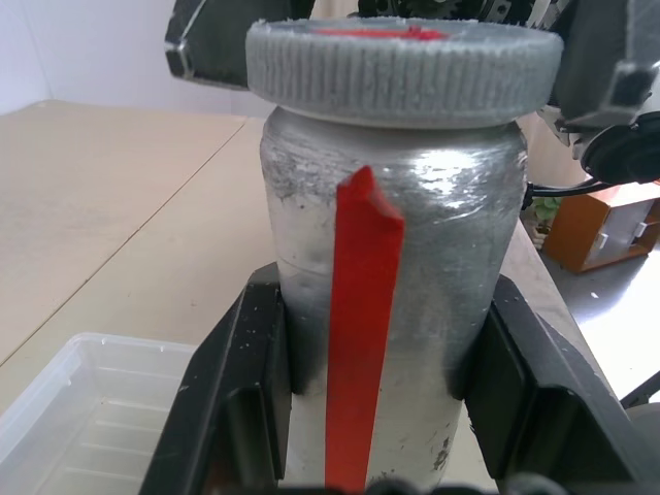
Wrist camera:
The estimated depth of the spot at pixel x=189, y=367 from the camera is 0.064 meters.
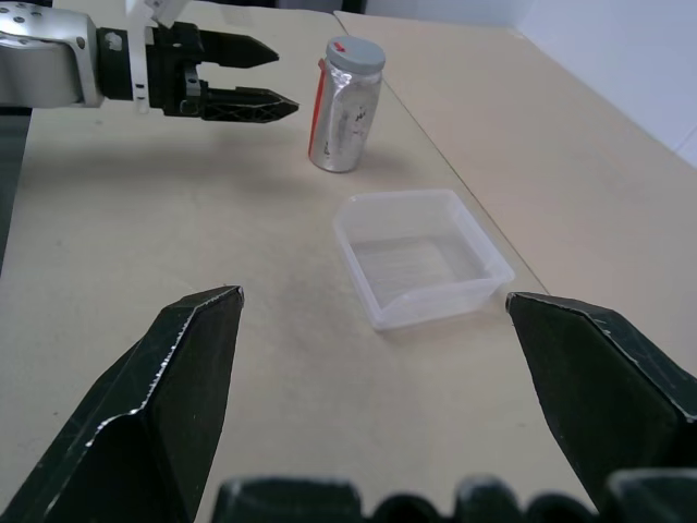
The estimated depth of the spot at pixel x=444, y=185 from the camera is 0.427 meters.
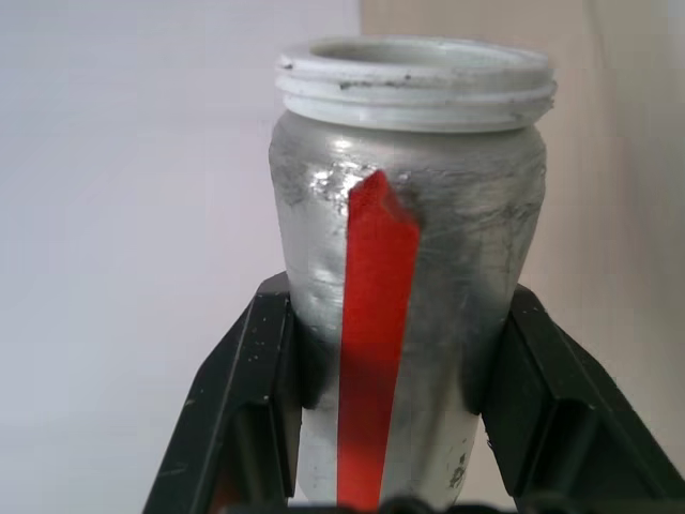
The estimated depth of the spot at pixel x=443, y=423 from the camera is 0.075 meters.
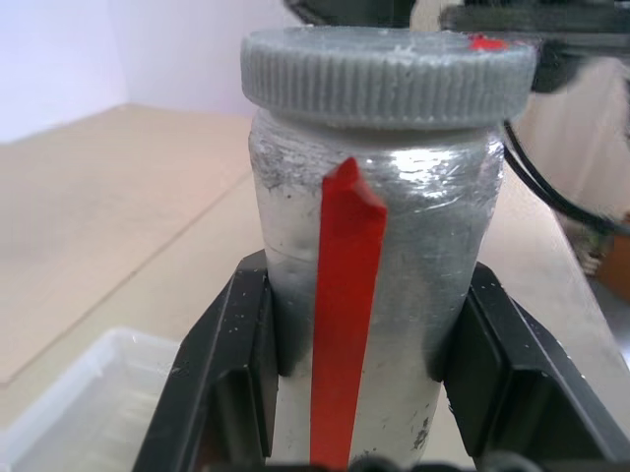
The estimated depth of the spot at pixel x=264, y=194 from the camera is 0.065 meters.
